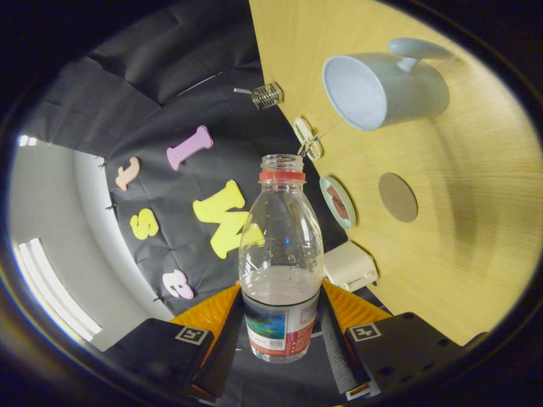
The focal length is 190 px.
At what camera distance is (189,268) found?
96.3cm

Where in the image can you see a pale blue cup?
(383,90)

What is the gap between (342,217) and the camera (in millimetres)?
582

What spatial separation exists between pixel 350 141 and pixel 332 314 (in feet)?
1.280

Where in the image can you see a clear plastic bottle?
(281, 259)

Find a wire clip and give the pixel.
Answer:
[266,94]

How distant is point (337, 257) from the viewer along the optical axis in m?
0.541

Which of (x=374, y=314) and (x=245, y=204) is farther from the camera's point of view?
(x=245, y=204)

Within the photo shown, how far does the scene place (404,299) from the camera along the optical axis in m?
0.387

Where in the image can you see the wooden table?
[455, 254]

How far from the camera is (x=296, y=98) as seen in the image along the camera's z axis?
0.498 metres

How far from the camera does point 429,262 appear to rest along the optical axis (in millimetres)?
242

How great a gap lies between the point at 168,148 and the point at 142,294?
1534 mm

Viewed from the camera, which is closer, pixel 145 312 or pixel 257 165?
pixel 257 165

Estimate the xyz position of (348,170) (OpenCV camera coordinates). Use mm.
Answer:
(205, -102, 463)

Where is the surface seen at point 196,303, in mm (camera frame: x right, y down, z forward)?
(-506, 753, 984)

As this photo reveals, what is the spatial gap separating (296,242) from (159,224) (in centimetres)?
111.7

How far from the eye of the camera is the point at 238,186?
85.1 cm

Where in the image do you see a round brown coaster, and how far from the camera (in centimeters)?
(398, 197), 28.6 centimeters

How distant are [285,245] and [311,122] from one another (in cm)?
52.9

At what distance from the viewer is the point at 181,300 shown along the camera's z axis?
1.010 meters

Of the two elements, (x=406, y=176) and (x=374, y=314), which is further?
(x=406, y=176)
